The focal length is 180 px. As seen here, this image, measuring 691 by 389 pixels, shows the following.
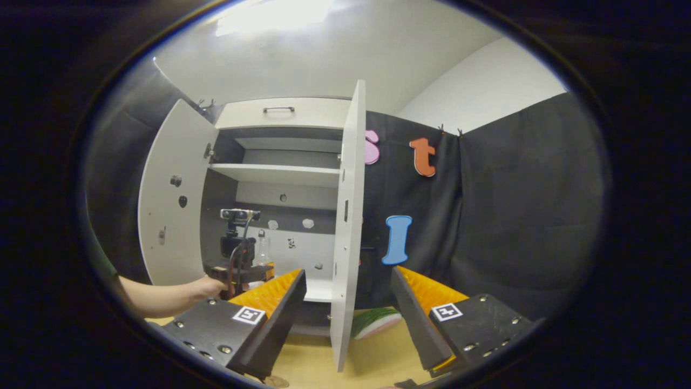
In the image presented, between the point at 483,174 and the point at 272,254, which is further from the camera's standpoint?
the point at 483,174

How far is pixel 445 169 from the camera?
97.6 centimetres

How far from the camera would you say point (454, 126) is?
46.94 inches

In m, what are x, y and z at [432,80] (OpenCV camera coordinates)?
(1.130, -1.766, 1.561)

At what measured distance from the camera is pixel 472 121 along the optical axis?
3.285 ft

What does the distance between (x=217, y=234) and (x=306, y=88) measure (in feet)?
7.355

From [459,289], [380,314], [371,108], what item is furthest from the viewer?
[371,108]

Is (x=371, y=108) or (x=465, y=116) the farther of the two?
(x=371, y=108)

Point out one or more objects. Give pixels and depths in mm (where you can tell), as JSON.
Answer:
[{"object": "flat watermelon-patterned coaster", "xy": [376, 322], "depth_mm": 566}, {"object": "dark handle", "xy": [279, 109], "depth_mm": 503}, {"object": "bottle", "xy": [263, 248]}]

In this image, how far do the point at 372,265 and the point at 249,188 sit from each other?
73.9 centimetres

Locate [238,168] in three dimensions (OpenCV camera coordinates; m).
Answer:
(-0.346, -0.111, 0.473)

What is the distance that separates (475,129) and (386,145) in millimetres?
724

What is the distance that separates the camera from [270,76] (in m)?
1.469

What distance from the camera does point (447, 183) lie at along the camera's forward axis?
0.961m

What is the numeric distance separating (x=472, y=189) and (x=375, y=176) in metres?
0.651

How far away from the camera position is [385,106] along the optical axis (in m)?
2.372

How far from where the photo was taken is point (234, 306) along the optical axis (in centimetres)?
6.4

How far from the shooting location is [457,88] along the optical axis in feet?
3.740
